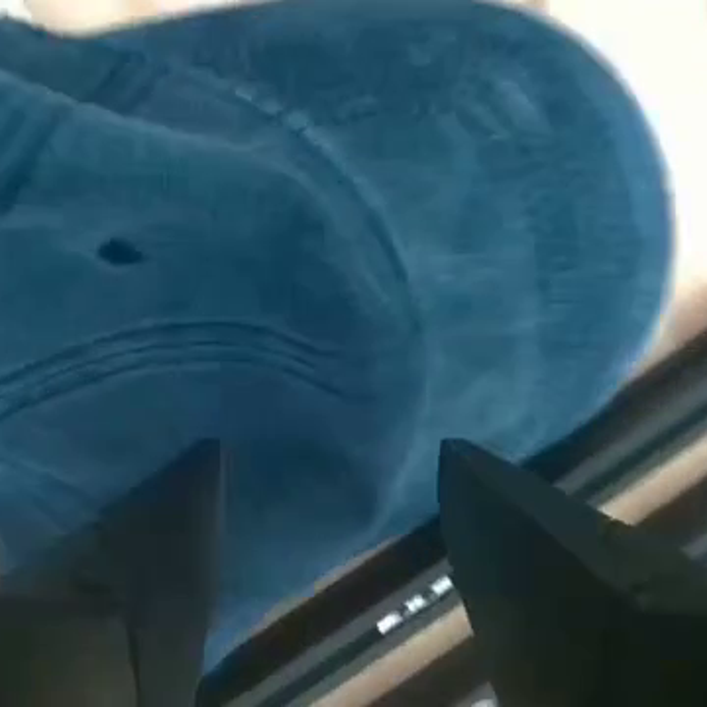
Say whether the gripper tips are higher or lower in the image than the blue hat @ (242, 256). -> The gripper tips are lower in the image.
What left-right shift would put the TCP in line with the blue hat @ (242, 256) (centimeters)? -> I'd say 1.8 centimeters left.
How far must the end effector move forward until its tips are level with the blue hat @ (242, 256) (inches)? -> That'd be 1.5 inches.
